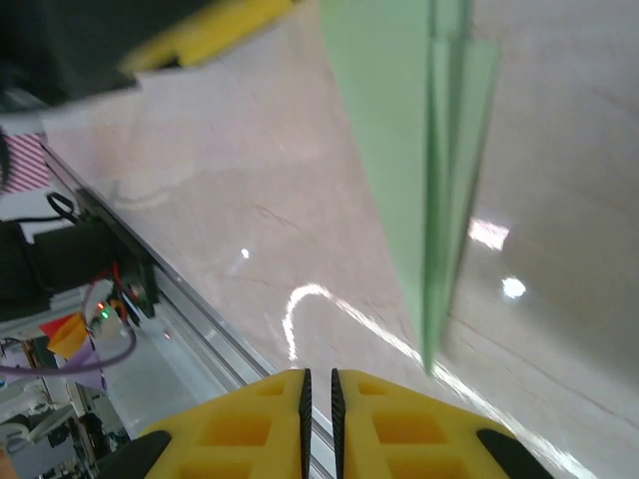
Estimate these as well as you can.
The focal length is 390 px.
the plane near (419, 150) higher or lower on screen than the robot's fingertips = Higher.
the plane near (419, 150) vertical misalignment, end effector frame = 5 cm up.
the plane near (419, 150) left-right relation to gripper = Right.
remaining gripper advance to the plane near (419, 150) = 5 cm.
